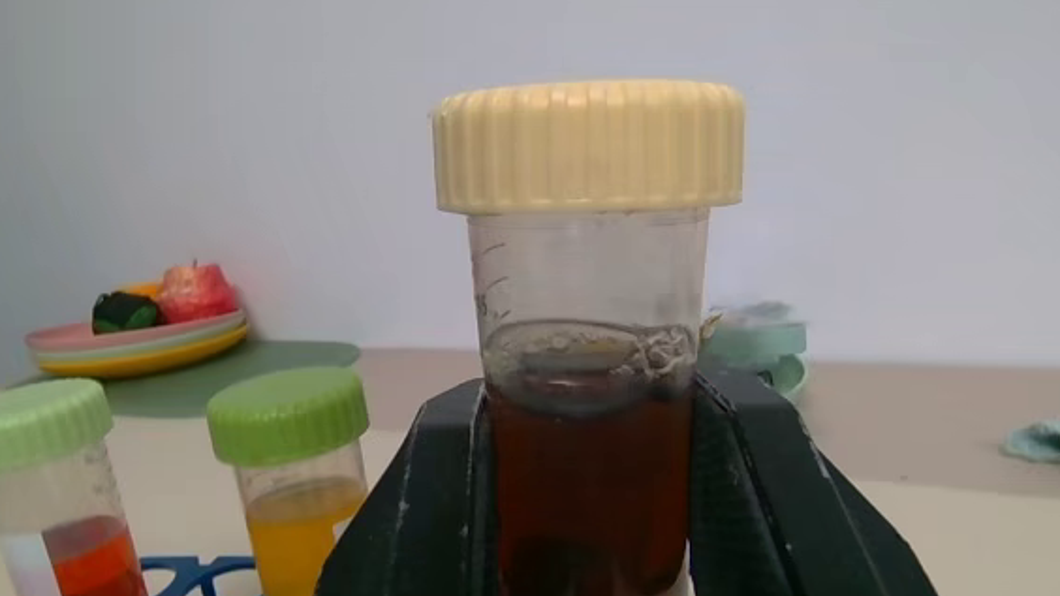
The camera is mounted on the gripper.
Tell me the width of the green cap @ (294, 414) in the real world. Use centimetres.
3.3 cm

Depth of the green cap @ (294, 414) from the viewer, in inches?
6.1 in

